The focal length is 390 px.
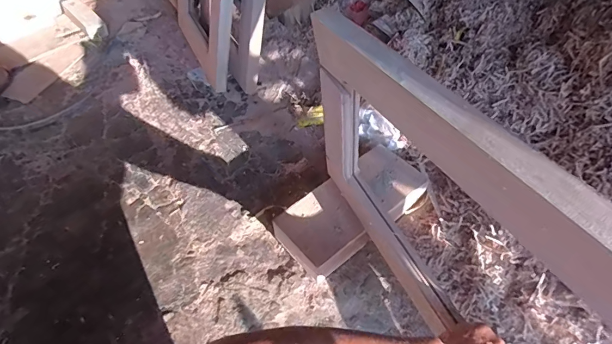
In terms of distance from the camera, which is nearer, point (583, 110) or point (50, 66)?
point (583, 110)

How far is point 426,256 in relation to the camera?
67.4 cm

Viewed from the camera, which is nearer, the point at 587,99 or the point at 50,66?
the point at 587,99

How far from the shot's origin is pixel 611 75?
0.641 metres

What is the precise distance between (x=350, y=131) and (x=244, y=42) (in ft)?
1.490

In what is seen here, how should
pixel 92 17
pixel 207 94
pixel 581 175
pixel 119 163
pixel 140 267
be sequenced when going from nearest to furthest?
pixel 581 175, pixel 140 267, pixel 119 163, pixel 207 94, pixel 92 17

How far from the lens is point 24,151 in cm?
89.7

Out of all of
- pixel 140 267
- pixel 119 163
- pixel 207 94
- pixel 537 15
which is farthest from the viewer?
pixel 207 94

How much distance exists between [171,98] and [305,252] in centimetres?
57.1

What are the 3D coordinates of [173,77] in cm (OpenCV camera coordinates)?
(-34.8, -24.9, 103.3)

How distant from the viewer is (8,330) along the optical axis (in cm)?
65.1

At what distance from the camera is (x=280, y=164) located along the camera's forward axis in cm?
83.4

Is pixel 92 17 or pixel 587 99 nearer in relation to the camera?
pixel 587 99

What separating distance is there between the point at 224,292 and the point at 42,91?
781 mm

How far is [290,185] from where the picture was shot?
793mm

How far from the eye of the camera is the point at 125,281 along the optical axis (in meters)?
0.677

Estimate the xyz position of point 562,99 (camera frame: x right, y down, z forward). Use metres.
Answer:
(0.450, -0.127, 0.689)

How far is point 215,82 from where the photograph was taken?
0.981 meters

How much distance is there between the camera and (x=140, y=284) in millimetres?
676

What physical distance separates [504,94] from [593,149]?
0.593ft

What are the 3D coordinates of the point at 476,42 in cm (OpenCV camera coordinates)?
(35.0, -26.7, 80.4)

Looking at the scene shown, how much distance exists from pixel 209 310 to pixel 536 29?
31.53 inches

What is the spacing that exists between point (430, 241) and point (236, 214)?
1.196 feet
